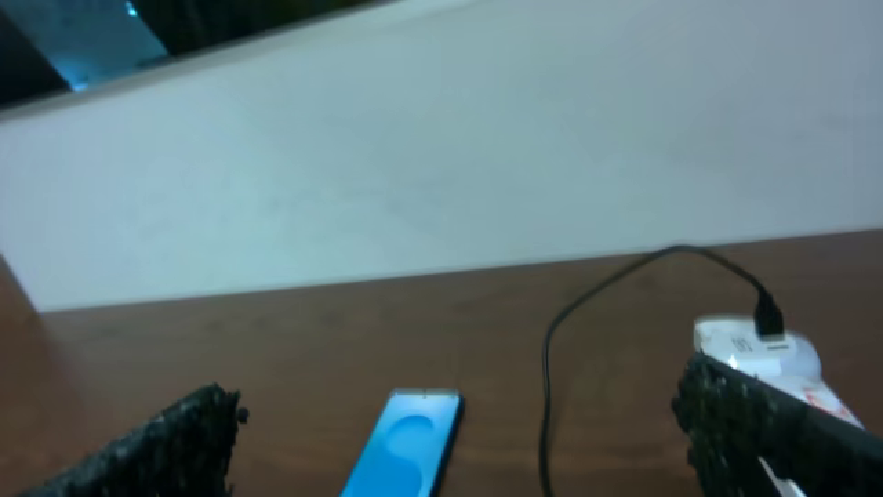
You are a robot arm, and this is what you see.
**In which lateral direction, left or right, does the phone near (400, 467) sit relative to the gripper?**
left

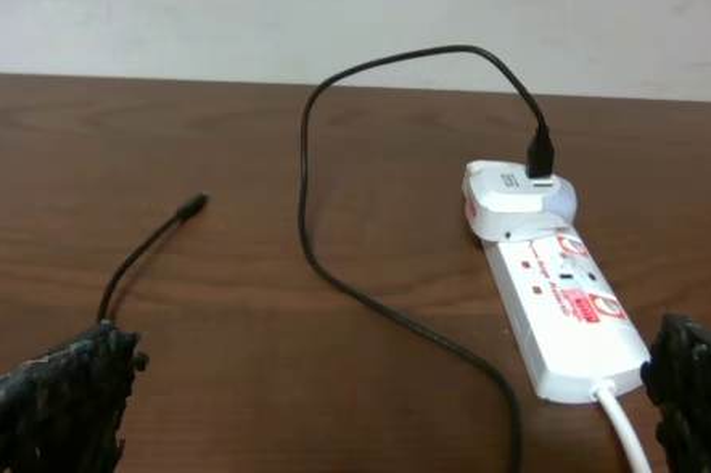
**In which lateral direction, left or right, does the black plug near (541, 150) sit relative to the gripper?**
right

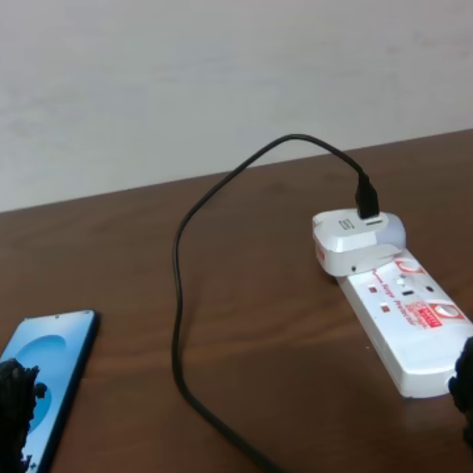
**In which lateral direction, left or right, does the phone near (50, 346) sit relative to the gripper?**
left

